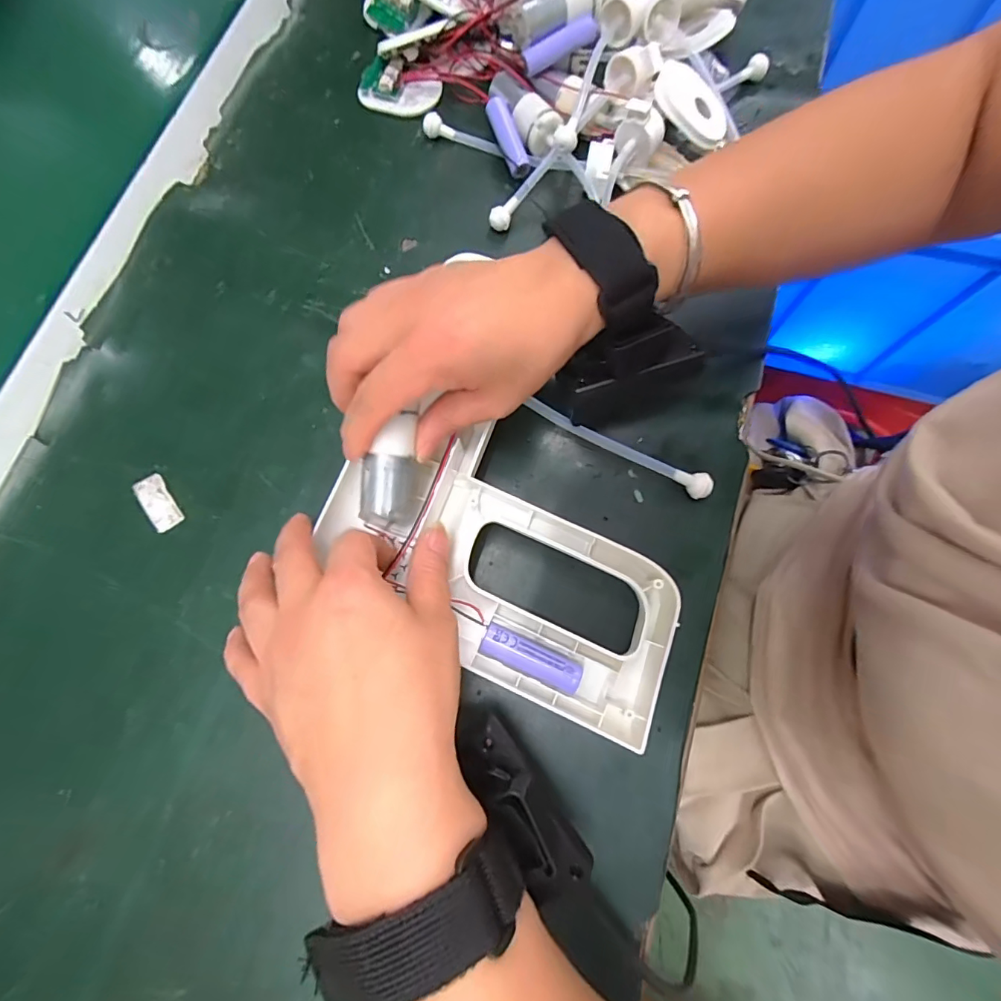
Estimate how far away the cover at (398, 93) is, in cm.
34.8
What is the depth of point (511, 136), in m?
0.321
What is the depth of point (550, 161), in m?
0.304
